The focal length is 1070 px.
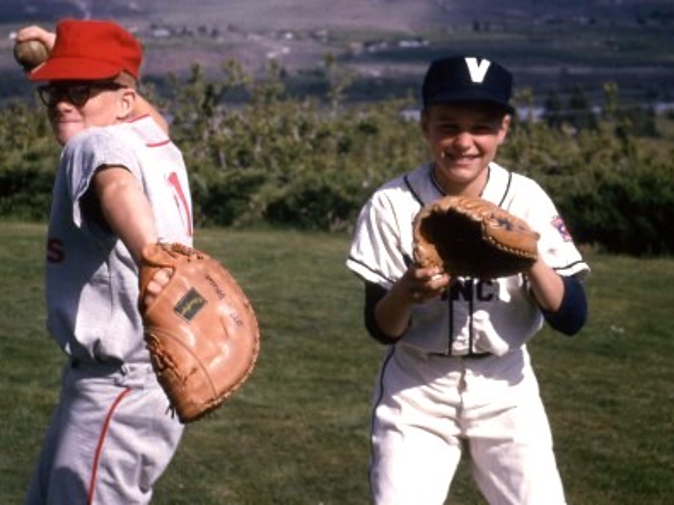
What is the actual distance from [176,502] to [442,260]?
9.52ft

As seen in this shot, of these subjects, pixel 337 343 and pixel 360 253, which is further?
pixel 337 343

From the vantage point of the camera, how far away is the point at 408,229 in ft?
10.8

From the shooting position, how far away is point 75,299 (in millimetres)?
2883

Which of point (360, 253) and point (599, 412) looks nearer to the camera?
point (360, 253)

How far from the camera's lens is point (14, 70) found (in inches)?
1014

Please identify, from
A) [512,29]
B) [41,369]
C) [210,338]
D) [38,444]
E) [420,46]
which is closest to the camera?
[210,338]

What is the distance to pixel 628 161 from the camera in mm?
17524

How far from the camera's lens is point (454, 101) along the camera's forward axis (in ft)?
10.4

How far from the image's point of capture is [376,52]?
60.0 metres

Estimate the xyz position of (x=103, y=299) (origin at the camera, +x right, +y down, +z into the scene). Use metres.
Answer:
(-0.63, 0.13, 2.87)

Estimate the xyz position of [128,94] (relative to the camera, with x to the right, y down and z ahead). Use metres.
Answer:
(-0.62, -0.47, 3.17)

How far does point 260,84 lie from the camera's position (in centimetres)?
2162

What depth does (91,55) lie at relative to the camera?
3030 mm

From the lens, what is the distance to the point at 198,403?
231 centimetres

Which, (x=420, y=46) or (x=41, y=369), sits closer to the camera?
(x=41, y=369)

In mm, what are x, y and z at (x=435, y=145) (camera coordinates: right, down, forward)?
(305, -329, 3279)

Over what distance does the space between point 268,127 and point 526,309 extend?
1695cm

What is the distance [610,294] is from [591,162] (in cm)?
644

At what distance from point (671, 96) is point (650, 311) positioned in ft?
142

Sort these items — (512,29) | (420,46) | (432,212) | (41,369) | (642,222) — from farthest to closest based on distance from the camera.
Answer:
1. (512,29)
2. (420,46)
3. (642,222)
4. (41,369)
5. (432,212)

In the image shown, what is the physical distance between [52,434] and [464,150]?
1459 mm

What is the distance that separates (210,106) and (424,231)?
18311mm
